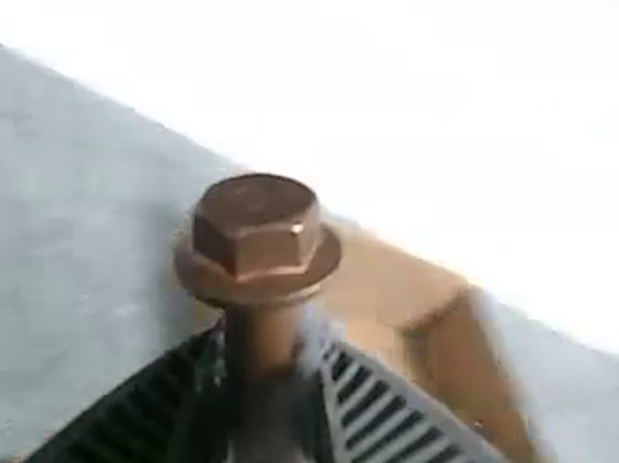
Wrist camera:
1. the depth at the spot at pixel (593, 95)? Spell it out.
Fifty-three centimetres
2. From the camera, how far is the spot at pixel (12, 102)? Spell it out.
Forty-five centimetres
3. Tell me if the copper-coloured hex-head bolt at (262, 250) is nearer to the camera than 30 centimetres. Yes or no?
Yes
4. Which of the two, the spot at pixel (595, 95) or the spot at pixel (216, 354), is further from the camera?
The spot at pixel (595, 95)
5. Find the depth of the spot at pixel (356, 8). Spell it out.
Forty-eight centimetres
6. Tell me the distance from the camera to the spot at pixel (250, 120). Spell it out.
Fifty-one centimetres
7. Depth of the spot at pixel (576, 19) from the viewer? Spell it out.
Fifty centimetres
